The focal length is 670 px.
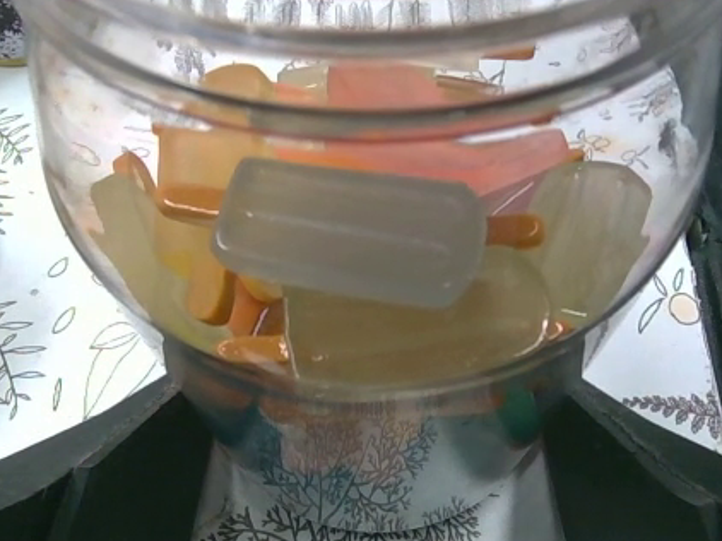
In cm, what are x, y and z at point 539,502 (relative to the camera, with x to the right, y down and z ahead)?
(3.8, 4.9, 13.9)

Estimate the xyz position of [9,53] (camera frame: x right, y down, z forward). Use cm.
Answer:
(-10.4, -6.4, 20.4)

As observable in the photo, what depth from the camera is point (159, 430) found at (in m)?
0.11

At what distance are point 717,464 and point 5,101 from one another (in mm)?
204

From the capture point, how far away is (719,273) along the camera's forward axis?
0.556 feet

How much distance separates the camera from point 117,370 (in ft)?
0.51

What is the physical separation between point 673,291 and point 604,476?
0.255 ft

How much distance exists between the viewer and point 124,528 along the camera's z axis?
97mm

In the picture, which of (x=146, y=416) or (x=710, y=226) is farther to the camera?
(x=710, y=226)

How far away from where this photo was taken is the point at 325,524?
0.13 metres

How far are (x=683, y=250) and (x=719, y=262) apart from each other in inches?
0.44

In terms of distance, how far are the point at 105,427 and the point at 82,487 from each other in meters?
0.02

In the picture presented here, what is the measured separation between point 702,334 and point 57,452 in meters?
0.14

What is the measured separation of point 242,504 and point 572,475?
0.223 ft

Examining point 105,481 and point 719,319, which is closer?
point 105,481

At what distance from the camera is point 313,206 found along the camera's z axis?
5.8 centimetres

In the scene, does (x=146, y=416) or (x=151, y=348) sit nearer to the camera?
(x=146, y=416)

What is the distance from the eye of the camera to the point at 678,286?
0.540 feet

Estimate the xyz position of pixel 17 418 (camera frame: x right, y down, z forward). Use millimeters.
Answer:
(-77, 33, 151)

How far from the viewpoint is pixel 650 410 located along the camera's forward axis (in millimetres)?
149

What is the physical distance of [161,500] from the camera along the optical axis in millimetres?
113
